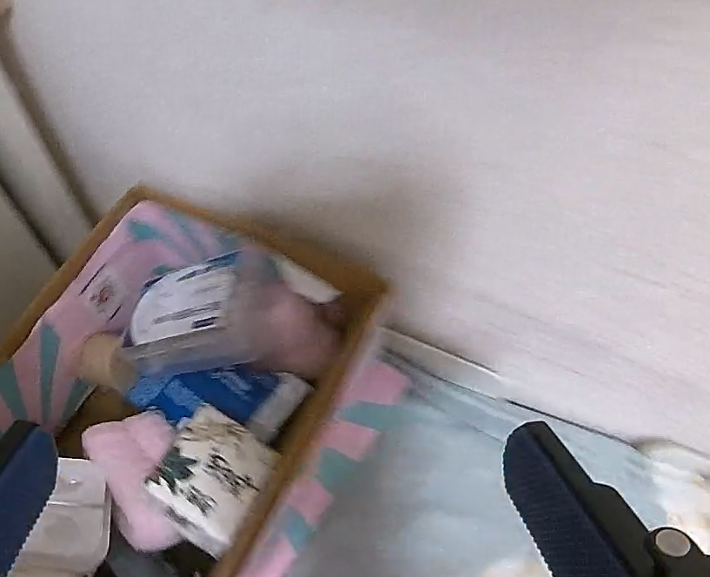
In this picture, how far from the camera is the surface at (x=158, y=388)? 30 centimetres.
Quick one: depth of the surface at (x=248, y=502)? 24 centimetres.
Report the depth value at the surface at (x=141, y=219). 36 centimetres.
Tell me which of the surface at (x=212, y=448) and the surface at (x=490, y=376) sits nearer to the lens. The surface at (x=212, y=448).
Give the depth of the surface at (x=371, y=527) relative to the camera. 31 centimetres.
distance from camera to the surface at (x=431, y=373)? 36 centimetres.
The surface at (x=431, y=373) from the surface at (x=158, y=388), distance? 18 centimetres.
